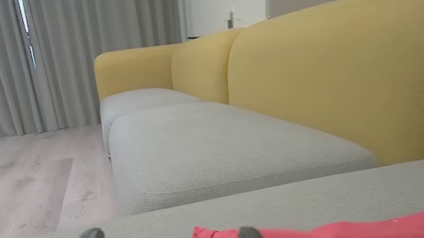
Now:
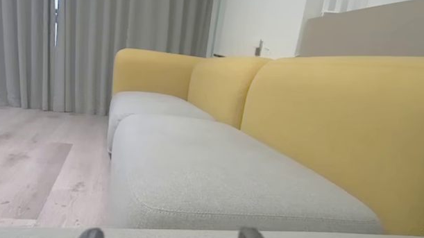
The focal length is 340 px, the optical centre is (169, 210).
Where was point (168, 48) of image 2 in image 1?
[143, 43]
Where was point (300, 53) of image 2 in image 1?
[270, 15]
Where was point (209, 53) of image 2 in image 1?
[184, 38]
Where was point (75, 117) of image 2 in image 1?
[70, 132]
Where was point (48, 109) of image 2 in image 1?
[43, 130]
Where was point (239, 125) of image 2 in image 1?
[226, 100]
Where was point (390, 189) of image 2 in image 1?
[379, 124]
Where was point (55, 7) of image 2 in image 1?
[26, 31]
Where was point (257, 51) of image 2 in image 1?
[229, 23]
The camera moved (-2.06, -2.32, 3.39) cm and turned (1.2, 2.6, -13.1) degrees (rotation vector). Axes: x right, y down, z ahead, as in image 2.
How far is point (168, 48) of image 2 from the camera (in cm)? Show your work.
Same point in image 1: (143, 43)
Lens distortion: small
Without the rotation = (143, 43) rotated by (-1.2, -2.6, 13.1) degrees = (165, 48)
Parallax in x = 165 - 168 = -3 px, too small to triangulate
Depth ≈ 335.5 cm
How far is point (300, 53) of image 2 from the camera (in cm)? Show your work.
Same point in image 1: (270, 15)
Lens distortion: small
Without the rotation = (270, 15) rotated by (-1.2, -2.6, 13.1) degrees = (292, 52)
Parallax in x = 292 - 300 = -8 px, too small to triangulate
Depth ≈ 172.4 cm
